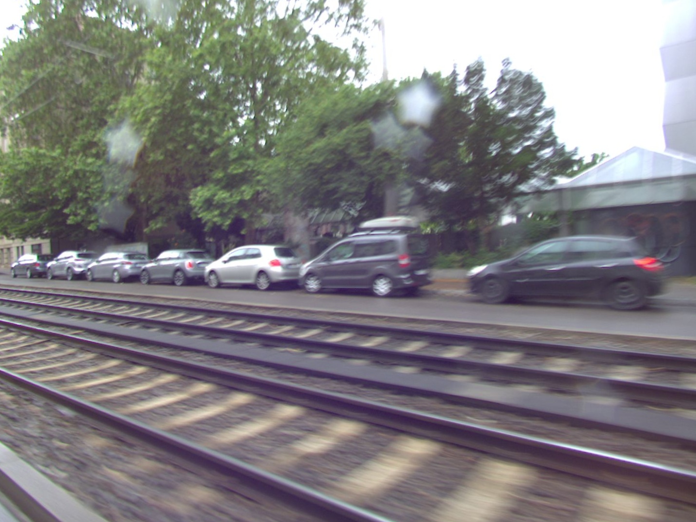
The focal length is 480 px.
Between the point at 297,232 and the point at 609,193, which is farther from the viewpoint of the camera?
the point at 297,232

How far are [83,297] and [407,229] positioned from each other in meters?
9.65

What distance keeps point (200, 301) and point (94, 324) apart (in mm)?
3402

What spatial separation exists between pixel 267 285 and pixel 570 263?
8.87 metres

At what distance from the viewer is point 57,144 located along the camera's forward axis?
1064 inches

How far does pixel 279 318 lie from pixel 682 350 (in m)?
5.98

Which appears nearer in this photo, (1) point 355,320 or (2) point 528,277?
(1) point 355,320

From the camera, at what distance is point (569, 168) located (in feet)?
50.0

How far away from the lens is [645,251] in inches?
395

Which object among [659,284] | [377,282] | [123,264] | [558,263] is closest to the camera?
[659,284]

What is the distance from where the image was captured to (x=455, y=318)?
26.2ft

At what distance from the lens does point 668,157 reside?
1819 centimetres

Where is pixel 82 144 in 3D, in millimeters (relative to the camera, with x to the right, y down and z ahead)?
(-15842, -6728, 27406)

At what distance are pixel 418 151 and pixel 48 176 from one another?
23.3m

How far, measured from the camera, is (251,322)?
9333 mm

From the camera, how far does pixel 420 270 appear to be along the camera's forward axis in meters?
13.2

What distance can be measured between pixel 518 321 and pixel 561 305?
11.7ft

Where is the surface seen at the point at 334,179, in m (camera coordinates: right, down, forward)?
(-0.55, -3.18, 19.44)

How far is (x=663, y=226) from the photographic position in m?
15.5

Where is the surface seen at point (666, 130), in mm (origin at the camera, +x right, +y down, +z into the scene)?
(17631, -7075, 28546)

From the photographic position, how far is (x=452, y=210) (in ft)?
55.3

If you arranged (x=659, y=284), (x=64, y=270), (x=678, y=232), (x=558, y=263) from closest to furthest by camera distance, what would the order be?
1. (x=659, y=284)
2. (x=558, y=263)
3. (x=678, y=232)
4. (x=64, y=270)

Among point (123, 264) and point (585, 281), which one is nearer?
point (585, 281)
